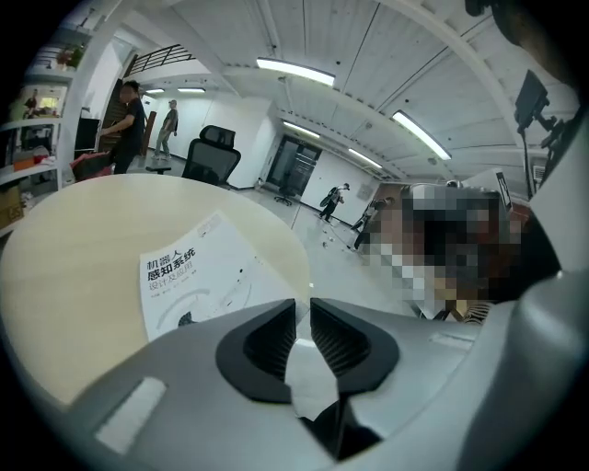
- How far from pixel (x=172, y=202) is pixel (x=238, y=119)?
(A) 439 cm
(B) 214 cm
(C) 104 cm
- A
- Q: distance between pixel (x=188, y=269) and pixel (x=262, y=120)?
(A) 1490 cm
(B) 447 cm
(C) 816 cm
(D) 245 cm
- B
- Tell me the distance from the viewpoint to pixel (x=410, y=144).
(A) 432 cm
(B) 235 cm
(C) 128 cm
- B
